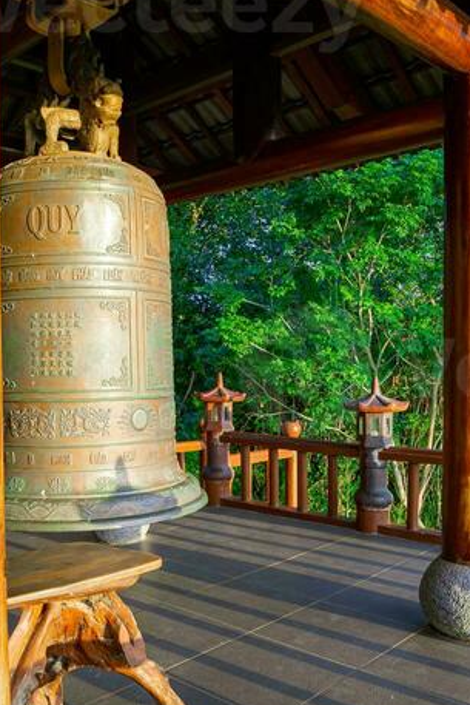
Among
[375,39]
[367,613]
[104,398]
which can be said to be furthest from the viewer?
[375,39]

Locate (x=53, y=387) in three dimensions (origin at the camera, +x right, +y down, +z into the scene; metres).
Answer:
(-0.54, 0.11, 1.97)

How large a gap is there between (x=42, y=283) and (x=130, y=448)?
0.56 meters

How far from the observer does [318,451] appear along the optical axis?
6388mm

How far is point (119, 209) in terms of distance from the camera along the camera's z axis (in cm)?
209

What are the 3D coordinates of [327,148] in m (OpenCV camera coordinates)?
(0.62, -1.40, 4.93)

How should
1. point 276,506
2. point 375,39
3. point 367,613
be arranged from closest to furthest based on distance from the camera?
1. point 367,613
2. point 375,39
3. point 276,506

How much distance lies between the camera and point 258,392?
14.1 meters

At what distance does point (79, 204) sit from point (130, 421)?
664 millimetres

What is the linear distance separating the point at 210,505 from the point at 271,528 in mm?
1002

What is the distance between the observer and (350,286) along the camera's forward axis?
43.4 ft

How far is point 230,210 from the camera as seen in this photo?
46.7ft

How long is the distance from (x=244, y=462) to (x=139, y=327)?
5.00 meters

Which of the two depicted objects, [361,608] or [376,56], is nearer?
[361,608]

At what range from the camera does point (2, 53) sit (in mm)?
3827

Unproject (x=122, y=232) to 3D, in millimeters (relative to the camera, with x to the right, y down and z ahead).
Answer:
(-350, -363, 2094)

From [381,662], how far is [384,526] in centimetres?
257

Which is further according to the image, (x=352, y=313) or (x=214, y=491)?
(x=352, y=313)

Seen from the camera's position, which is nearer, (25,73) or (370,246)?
(25,73)

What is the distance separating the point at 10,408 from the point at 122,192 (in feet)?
2.41

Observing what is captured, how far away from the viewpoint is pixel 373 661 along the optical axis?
346cm

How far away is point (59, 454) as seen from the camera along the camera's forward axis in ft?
6.26

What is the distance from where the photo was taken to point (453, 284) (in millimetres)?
3843
